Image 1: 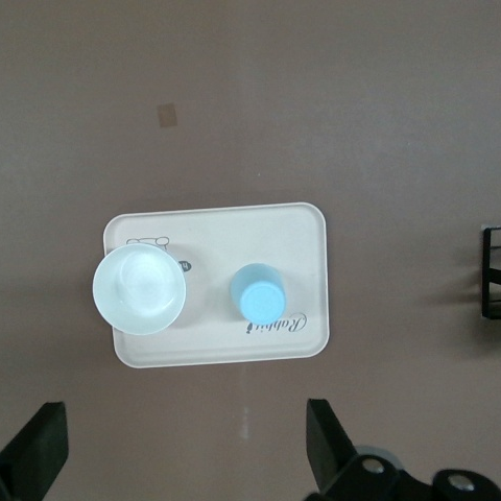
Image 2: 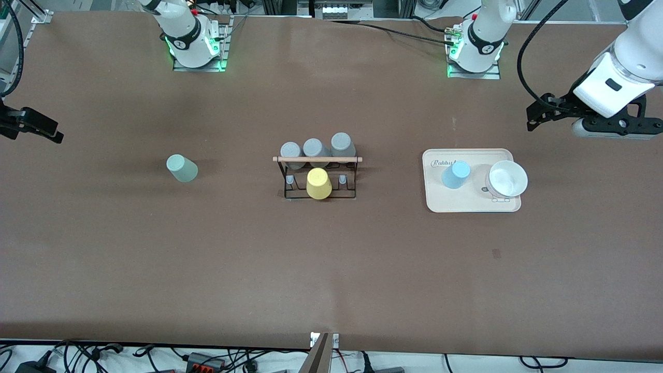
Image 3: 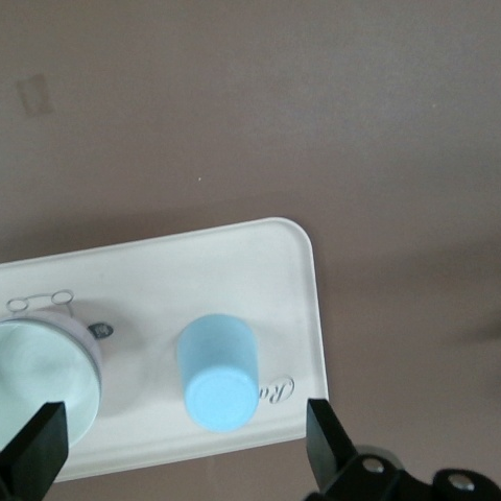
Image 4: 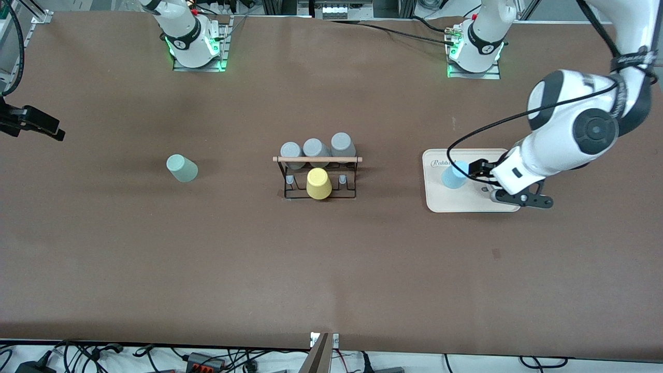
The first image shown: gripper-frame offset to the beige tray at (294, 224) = Right by 12.1 centimeters, up by 6.9 centimeters, forward by 40.2 centimeters.
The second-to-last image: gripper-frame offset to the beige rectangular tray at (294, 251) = Right by 8.2 centimeters, up by 4.8 centimeters, forward by 20.2 centimeters.
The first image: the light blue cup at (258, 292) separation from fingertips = 32.7 centimeters.
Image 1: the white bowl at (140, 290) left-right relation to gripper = Left.
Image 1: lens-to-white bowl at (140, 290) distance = 55.6 centimeters.
